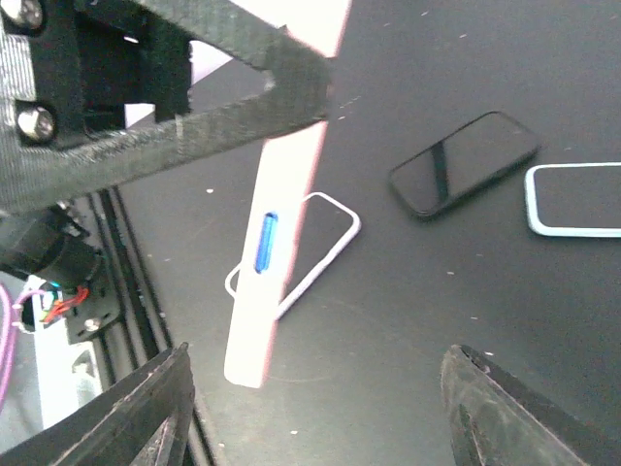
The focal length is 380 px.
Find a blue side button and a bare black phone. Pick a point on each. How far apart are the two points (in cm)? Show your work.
Blue side button: pixel (266, 240), depth ≈ 10.7 cm
Bare black phone: pixel (464, 163), depth ≈ 40.0 cm
Offset across the image ≈ 19.4 cm
Depth offset = 40.0 − 10.7 = 29.3 cm
Total distance = √(offset across the image² + depth offset²) = √(19.4² + 29.3²) = 35.1 cm
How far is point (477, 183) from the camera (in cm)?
38.4
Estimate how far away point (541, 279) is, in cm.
33.2
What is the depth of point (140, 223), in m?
0.52
